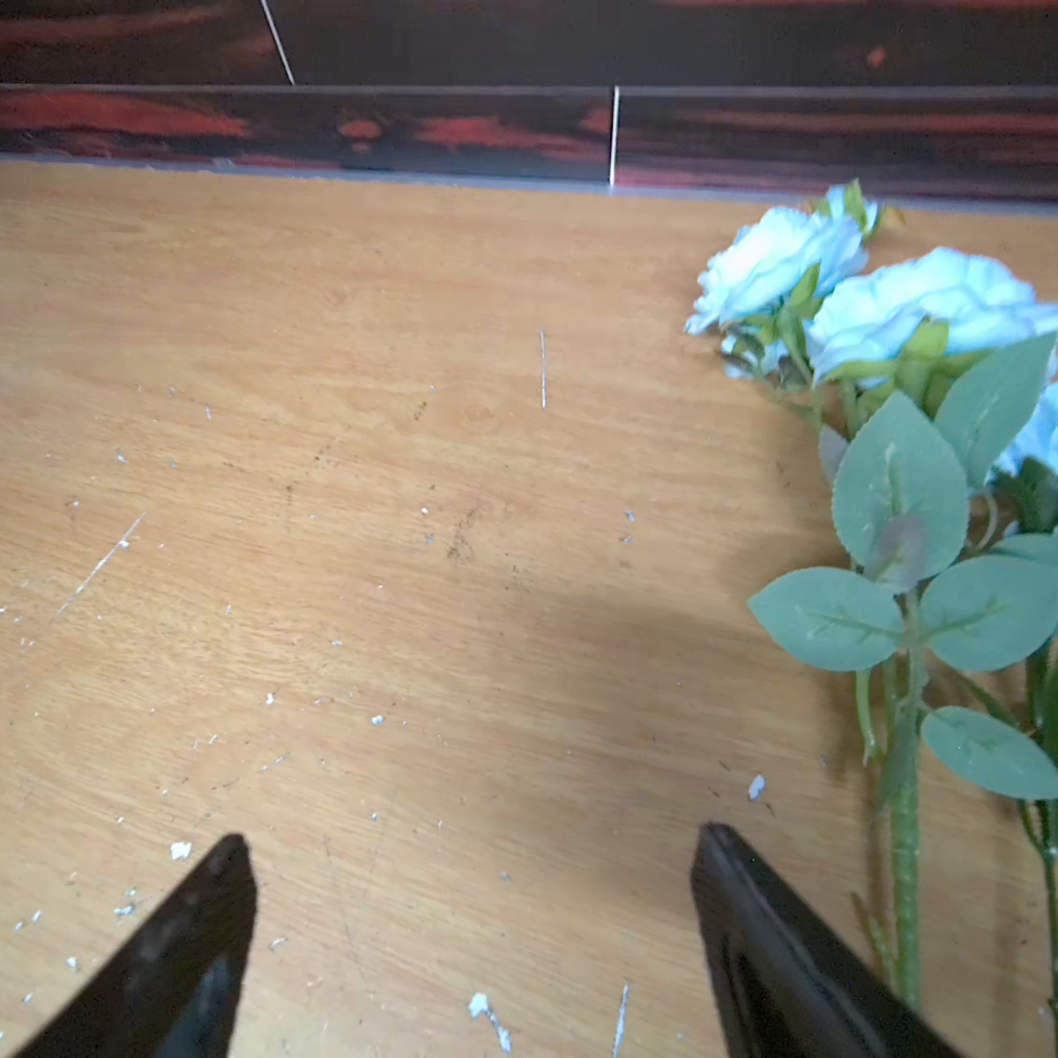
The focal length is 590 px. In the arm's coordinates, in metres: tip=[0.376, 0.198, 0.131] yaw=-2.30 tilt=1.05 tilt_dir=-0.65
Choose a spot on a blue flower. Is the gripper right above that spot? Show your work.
Blue flower: pixel (953, 288)
Going straight down, the gripper lands at: (512, 902)
Gap right in the image ~ 0.175 m
Gap up in the image ~ 0.181 m
Image right, in the arm's axes = (cos(yaw), sin(yaw)) = (cos(-2.30), sin(-2.30)) = (-0.666, -0.746)
Image up, in the arm's axes = (-sin(yaw), cos(yaw)) = (0.746, -0.666)
Move = gap right * image right + gap up * image up = 0.175 * (-0.666, -0.746) + 0.181 * (0.746, -0.666) = (0.018, -0.251) m
Target = tip + move = (0.376, 0.198) + (0.018, -0.251) = (0.394, -0.053) m
Distance to move = sqrt(0.018**2 + (-0.251)**2) = 0.252 m
Lined up (within 0.02 m)? 0.252 >= 0.02, so no
